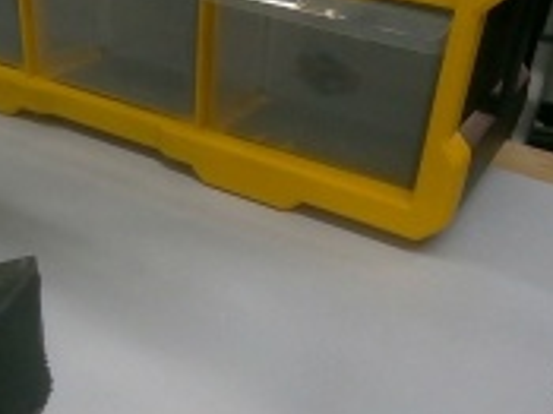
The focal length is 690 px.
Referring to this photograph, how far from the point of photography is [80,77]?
15.35 inches

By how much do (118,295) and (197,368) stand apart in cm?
5.2

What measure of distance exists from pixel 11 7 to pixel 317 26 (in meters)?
0.198

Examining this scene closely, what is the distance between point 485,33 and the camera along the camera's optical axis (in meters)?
0.278

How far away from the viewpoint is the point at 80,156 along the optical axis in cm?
37.4

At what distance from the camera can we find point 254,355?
0.249 meters

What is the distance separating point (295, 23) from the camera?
313mm

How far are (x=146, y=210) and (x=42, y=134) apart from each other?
104 mm

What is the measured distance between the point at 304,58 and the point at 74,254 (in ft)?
0.443

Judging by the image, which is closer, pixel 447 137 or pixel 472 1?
pixel 472 1

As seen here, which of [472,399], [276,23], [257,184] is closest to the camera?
[472,399]

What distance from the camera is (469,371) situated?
25.1 centimetres

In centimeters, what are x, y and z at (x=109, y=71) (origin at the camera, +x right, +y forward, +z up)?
(-9.2, 37.8, 7.4)

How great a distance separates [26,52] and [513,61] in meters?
0.265

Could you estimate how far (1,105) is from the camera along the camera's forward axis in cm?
41.3

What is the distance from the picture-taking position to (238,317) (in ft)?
0.873

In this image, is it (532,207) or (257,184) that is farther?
(532,207)

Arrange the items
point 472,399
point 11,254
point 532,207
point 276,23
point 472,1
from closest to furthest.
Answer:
1. point 472,399
2. point 472,1
3. point 11,254
4. point 276,23
5. point 532,207

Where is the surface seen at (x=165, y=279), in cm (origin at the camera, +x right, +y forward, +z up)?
(-4.7, 28.4, -3.1)

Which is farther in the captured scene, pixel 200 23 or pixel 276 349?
pixel 200 23

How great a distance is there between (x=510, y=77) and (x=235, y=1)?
0.145 metres

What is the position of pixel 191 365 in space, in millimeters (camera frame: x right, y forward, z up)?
(-31, 241, -57)

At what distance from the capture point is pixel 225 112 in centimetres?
35.0
